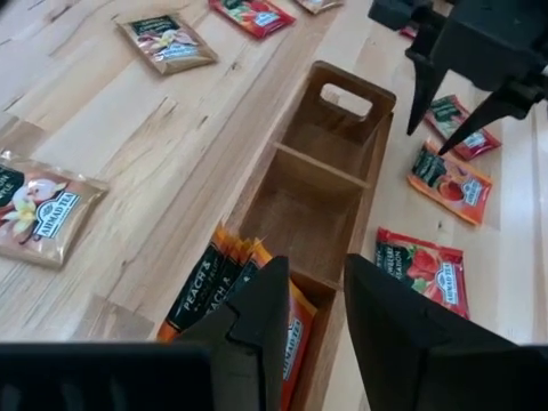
<question>To set a cup down as far from the packet at (15, 211) as possible, which side of the image should it go on, right or left?</question>
<answer>Right</answer>
<question>If the red tea sachet at (416, 260) were removed, would the number of items to the left of the gripper, from the camera's view, go down?</question>
<answer>No</answer>
<question>As the wrist camera sees it, which direction, right or left, brings the gripper toward contact with the packet at (15, 211)?</question>
<answer>Left</answer>
